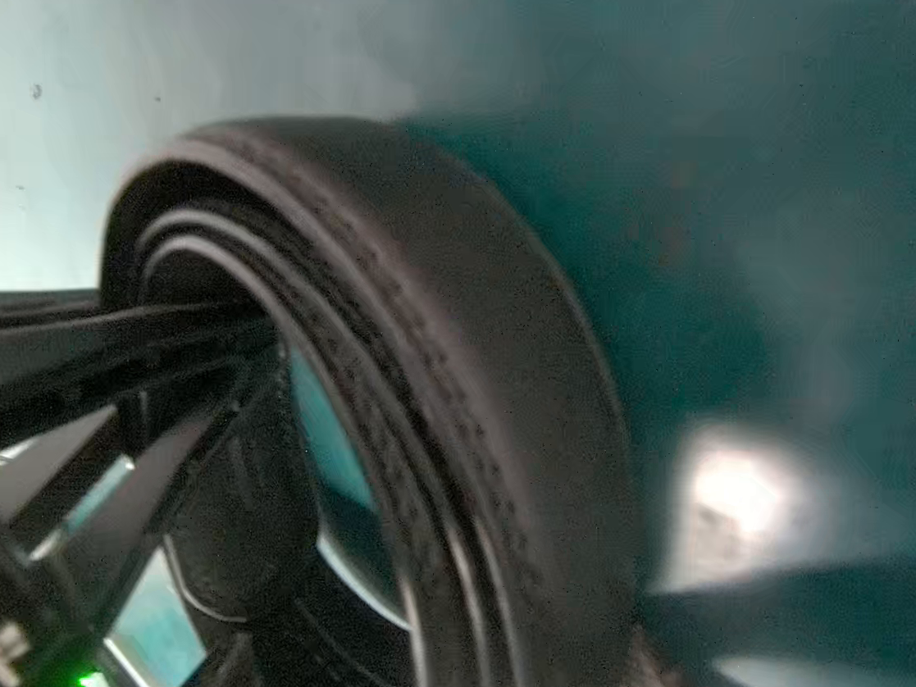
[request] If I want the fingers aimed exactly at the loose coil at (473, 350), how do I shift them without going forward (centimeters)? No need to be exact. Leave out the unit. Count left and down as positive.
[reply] -1, -6
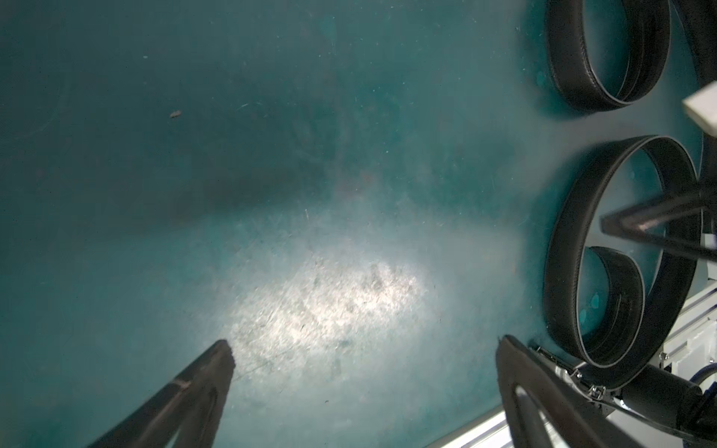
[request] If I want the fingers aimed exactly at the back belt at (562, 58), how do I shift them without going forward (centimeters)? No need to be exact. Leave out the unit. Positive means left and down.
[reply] -22, -11
